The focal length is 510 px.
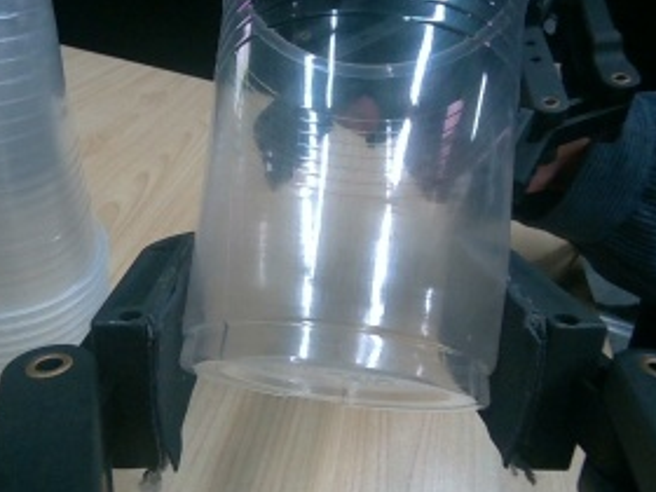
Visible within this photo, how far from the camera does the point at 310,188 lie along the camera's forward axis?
0.242 feet

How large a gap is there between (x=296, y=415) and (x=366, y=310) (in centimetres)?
19.2

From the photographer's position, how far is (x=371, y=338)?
0.233 ft

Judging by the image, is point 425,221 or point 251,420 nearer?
point 425,221

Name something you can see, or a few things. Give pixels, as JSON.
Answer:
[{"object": "single clear plastic cup", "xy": [354, 212]}]

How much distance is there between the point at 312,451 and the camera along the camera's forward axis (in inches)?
9.21

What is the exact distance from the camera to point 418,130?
0.076 metres

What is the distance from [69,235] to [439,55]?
0.435 feet

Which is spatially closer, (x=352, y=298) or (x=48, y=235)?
(x=352, y=298)

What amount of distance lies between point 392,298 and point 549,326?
0.077 ft

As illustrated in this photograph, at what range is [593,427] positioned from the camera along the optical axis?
0.250 feet

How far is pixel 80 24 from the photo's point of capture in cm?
102.0

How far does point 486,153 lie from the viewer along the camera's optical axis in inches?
3.19

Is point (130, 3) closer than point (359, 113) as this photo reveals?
No

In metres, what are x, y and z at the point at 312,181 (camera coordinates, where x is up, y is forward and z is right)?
(0.009, 0.074, -0.002)

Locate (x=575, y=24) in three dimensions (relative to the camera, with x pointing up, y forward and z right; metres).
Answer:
(0.074, 0.181, 0.082)

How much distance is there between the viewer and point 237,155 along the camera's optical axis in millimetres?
78

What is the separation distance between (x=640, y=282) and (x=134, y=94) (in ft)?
1.544
